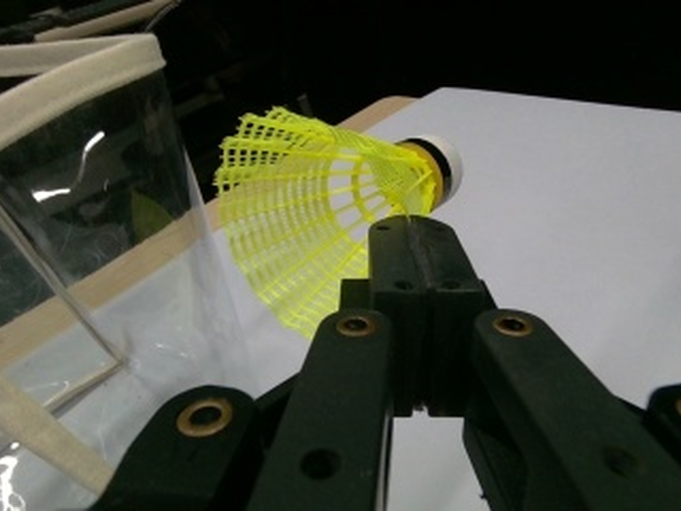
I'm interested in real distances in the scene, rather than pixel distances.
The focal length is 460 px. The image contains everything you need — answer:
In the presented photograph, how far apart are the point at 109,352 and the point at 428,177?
0.267 metres

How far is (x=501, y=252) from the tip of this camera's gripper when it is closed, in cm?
24.1

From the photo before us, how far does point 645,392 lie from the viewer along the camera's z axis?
22.3 cm

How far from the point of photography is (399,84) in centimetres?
139.2

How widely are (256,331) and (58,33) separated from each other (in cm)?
114.6

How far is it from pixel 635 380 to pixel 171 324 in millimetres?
302

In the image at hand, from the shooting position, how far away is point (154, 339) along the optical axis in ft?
1.115

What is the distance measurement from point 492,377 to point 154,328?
32.4 centimetres

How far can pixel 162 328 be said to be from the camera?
1.134 ft

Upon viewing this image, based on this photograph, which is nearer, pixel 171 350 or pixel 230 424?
pixel 230 424

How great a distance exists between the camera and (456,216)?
37.6 centimetres

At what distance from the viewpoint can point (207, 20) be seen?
1.058m

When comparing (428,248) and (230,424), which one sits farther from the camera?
(428,248)

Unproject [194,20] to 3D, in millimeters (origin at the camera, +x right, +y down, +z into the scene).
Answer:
(-315, -511, 1027)

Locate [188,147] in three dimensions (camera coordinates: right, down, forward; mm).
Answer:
(-390, -278, 1225)

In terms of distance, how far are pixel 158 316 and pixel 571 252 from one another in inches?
12.04

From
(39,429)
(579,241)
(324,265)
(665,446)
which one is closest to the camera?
(665,446)

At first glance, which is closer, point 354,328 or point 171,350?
point 354,328

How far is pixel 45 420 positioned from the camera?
126 mm

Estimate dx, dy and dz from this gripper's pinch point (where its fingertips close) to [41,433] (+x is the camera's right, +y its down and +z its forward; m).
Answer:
(-0.095, 0.044, 0.013)

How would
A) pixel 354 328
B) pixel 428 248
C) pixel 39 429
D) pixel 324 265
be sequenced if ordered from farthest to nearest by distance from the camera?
pixel 324 265 > pixel 39 429 > pixel 428 248 > pixel 354 328

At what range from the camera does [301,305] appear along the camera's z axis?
0.552 ft

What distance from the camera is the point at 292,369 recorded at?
0.950 ft

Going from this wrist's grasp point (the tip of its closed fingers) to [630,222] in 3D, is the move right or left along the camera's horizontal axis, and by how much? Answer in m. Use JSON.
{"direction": "right", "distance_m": 0.195}

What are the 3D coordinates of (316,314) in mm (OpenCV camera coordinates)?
(-8, 21, 168)

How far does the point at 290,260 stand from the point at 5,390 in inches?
3.40

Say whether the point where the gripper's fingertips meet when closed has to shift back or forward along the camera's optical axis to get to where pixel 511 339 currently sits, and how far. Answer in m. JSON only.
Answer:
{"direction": "back", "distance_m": 0.041}
